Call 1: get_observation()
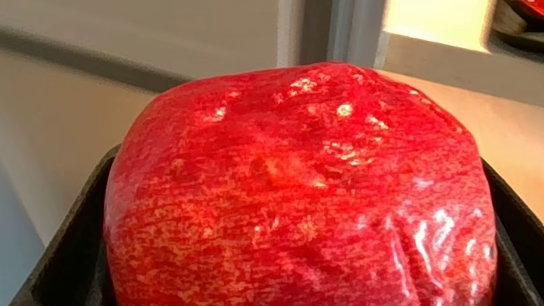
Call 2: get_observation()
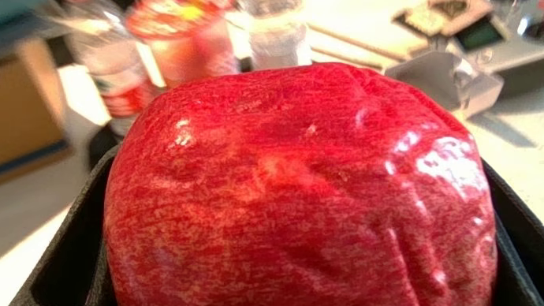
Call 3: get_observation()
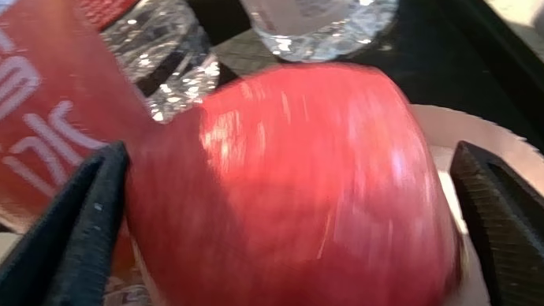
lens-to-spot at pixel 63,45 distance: 0.146 m
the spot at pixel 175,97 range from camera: 0.256 m
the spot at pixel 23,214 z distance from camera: 0.160 m
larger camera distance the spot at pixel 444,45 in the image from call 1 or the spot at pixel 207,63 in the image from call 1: The spot at pixel 444,45 in the image from call 1
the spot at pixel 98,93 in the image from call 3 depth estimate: 0.158 m
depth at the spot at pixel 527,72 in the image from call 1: 0.443 m
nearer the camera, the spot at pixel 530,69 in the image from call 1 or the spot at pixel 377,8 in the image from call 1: The spot at pixel 377,8 in the image from call 1
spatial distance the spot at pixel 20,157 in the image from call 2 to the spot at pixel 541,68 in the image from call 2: 0.599 m
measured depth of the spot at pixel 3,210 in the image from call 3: 0.160 m
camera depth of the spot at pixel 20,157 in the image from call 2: 0.607 m
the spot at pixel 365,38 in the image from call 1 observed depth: 0.360 m
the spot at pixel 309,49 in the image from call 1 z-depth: 0.351 m
